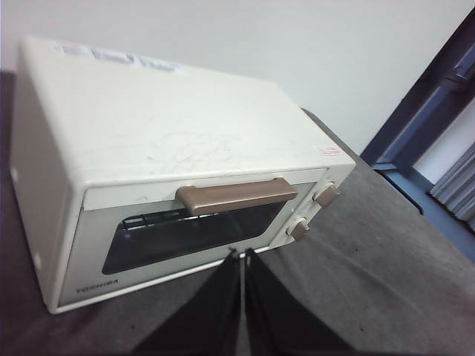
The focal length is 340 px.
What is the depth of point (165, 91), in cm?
37.1
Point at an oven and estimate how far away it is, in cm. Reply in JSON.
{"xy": [171, 125], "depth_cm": 32.6}
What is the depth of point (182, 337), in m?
0.070
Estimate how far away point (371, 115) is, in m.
1.529
